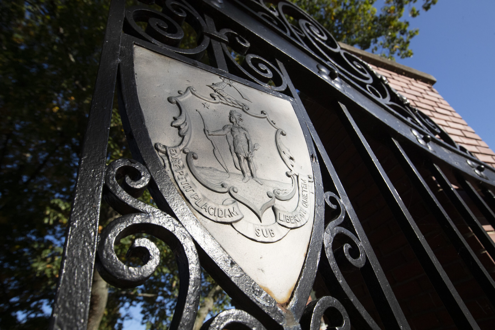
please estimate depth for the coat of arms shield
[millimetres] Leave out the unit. 675
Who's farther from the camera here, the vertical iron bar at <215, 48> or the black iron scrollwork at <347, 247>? vertical iron bar
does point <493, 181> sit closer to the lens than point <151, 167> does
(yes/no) No.
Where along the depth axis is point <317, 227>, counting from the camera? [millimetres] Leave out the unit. 681
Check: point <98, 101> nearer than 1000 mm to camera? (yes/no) Yes.
